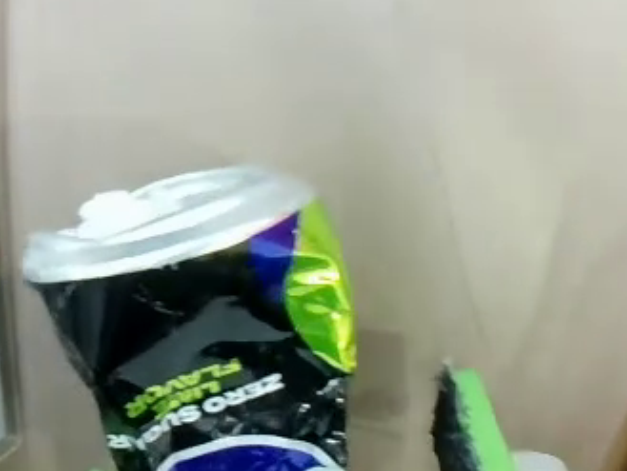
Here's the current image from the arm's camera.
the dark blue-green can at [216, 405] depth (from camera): 11 cm
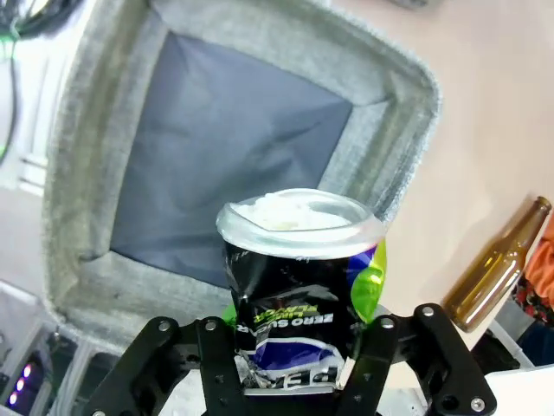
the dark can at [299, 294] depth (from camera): 10 cm
